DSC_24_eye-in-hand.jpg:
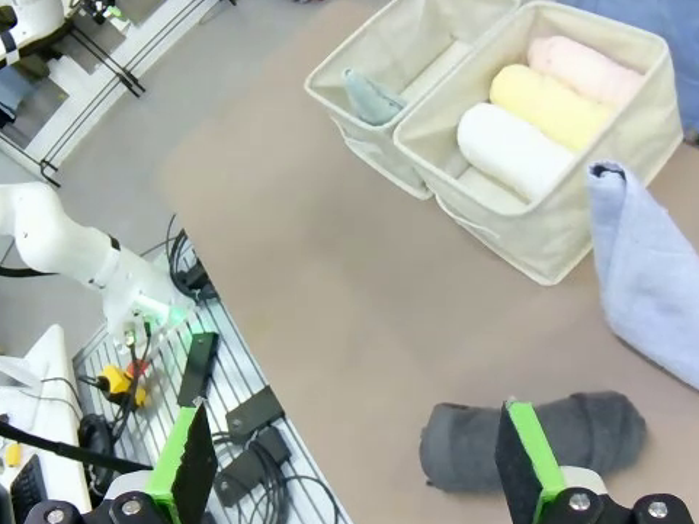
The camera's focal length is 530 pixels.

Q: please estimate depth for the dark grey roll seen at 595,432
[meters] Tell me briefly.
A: Maybe 0.397 m.
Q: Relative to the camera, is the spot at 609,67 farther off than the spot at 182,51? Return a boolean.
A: false
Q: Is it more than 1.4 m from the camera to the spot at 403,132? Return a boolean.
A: false
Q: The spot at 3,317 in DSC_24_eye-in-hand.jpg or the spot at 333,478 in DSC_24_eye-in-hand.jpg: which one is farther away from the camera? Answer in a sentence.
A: It's the spot at 3,317 in DSC_24_eye-in-hand.jpg.
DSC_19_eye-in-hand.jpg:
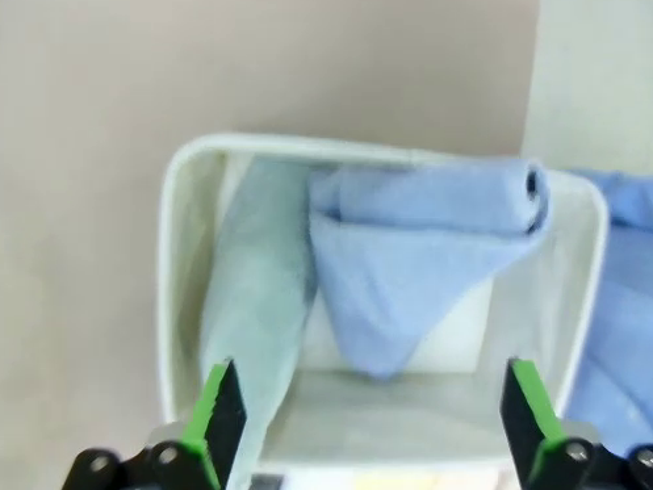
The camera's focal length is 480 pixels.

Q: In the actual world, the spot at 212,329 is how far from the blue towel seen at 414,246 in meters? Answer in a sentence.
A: I'd say 0.131 m.
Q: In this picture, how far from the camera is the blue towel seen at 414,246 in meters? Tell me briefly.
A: 0.268 m from the camera.
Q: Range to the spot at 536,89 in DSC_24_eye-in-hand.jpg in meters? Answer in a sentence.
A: I'd estimate 0.595 m.
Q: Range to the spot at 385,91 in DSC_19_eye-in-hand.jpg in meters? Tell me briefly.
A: Around 0.387 m.
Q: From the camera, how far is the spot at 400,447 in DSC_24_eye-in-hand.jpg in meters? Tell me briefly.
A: 0.559 m or so.
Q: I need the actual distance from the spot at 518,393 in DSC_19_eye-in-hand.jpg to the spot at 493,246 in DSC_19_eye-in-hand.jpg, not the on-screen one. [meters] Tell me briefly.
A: Looks like 0.131 m.
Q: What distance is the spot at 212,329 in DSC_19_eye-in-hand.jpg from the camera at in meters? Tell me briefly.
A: About 0.284 m from the camera.
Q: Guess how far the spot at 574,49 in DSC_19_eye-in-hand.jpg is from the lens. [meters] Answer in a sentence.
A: I'd say 1.217 m.
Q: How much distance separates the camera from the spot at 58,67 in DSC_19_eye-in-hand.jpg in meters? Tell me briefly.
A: Maybe 0.362 m.
